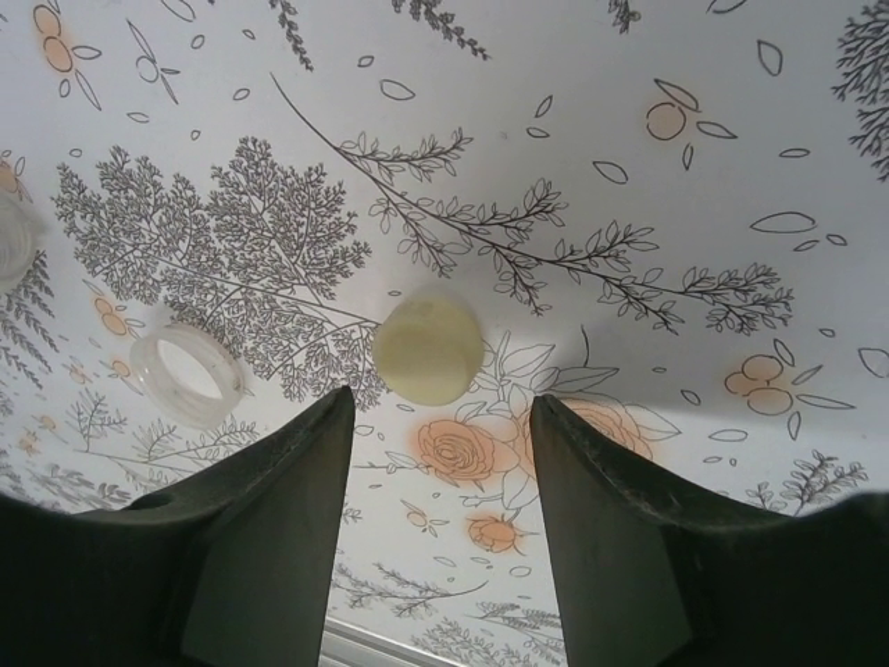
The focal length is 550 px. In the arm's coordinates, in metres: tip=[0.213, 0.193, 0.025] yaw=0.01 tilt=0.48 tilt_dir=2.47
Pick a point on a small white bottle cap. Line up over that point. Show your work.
Small white bottle cap: at (427, 343)
Going straight down, the gripper lands at: (443, 396)
Gap right in the image ~ -0.005 m
Gap up in the image ~ 0.016 m
Image right, in the arm's axes = (cos(yaw), sin(yaw)) = (cos(0.01), sin(0.01)) = (1.000, 0.010)
Image up, in the arm's axes = (-sin(yaw), cos(yaw)) = (-0.010, 1.000)
Move = gap right * image right + gap up * image up = -0.005 * (1.000, 0.010) + 0.016 * (-0.010, 1.000) = (-0.005, 0.016) m
Target = tip + move = (0.213, 0.193) + (-0.005, 0.016) = (0.208, 0.209) m
Distance to move = sqrt((-0.005)**2 + 0.016**2) = 0.017 m
Lined up before the move (within 0.02 m)? 0.017 < 0.02, so yes
